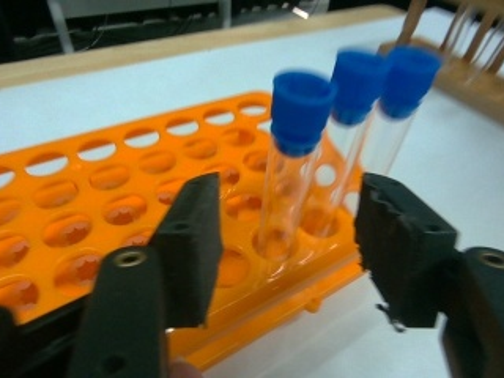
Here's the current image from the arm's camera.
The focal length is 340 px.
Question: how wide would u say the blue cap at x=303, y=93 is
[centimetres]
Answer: around 1.5 centimetres

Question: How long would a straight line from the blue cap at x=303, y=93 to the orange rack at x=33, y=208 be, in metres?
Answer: around 0.120 metres

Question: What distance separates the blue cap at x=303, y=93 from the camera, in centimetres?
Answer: around 8.9 centimetres

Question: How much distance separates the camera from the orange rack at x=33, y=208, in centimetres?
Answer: around 13.9 centimetres

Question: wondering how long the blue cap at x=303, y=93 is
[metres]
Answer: around 0.022 metres

